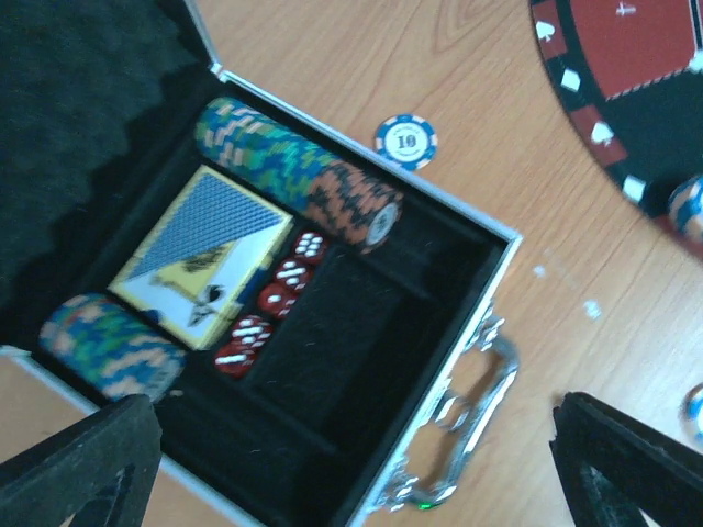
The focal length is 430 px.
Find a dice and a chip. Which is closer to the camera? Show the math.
Dice: at (277, 299), depth ≈ 24.8 cm
Chip: at (406, 139), depth ≈ 28.3 cm
Depths: 24.8 < 28.3
Closer to the camera: dice
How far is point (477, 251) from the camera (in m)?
0.242
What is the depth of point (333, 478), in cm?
22.4
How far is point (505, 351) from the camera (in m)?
0.240
